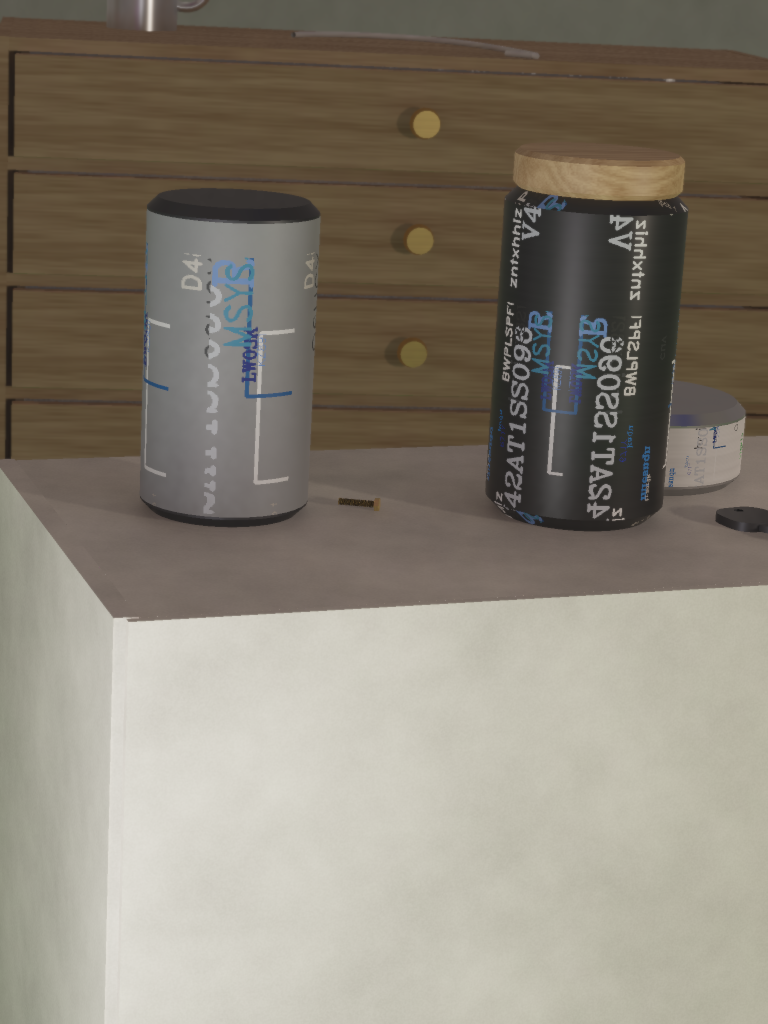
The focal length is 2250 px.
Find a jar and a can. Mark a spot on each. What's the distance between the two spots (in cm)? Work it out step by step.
Jar: at (586, 335), depth ≈ 85.7 cm
Can: at (228, 355), depth ≈ 84.0 cm
Gap in the image plane ≈ 13.5 cm
Depth gap = 85.7 − 84.0 = 1.7 cm
Total distance = √(gap in the image plane² + depth gap²) = √(13.5² + 1.7²) = 13.6 cm
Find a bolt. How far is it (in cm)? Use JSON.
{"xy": [361, 503], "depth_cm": 89.7}
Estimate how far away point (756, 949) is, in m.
0.866
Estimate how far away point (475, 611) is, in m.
0.786
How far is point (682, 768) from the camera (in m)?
0.833
